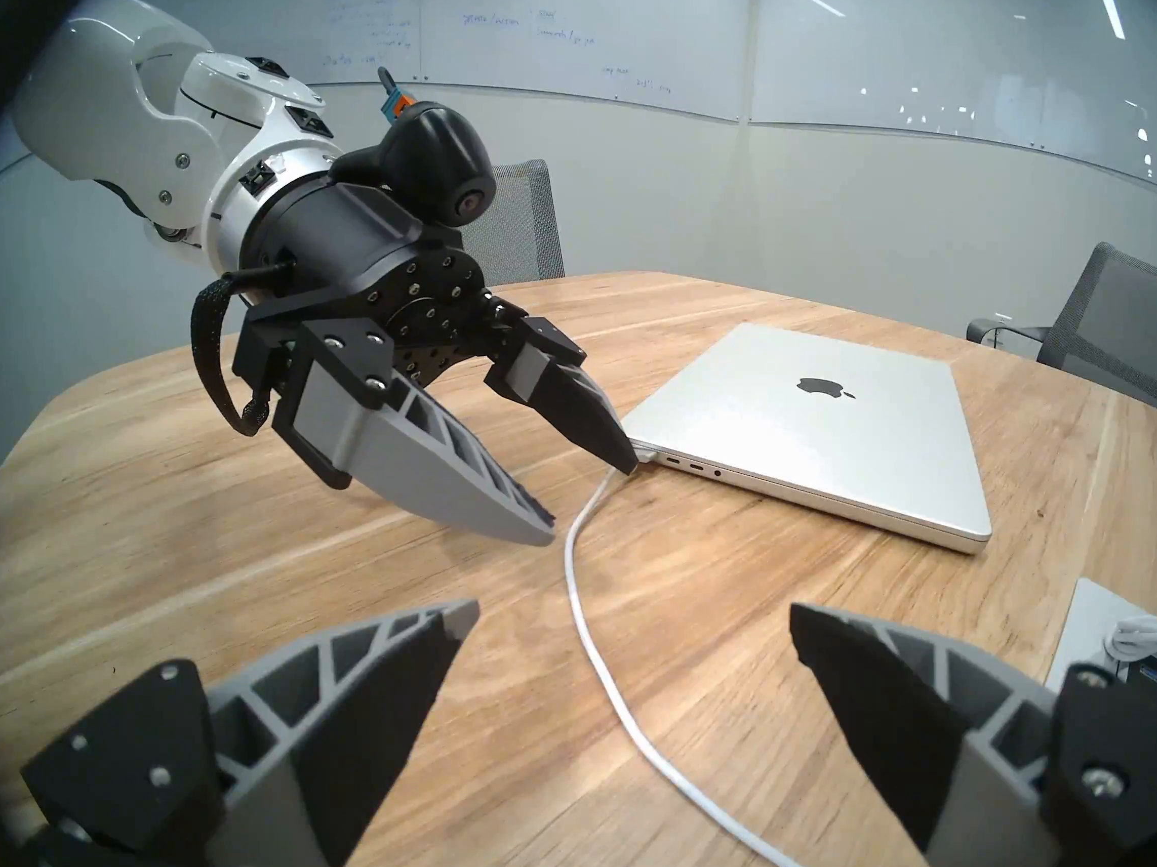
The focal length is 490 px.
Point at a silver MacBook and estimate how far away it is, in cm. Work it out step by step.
Location: (851, 430)
Edges: (674, 376), (976, 463)
Size in pixels = sqrt((976 - 674)^2 + (463 - 376)^2) = 314 px
Actual size: about 21.8 cm
Depth = focal length * actual size / size in pixels = 490 * 21.8 / 314 = 34.0 cm
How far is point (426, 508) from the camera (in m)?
0.143
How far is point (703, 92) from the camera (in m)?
2.181
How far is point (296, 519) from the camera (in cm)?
24.4
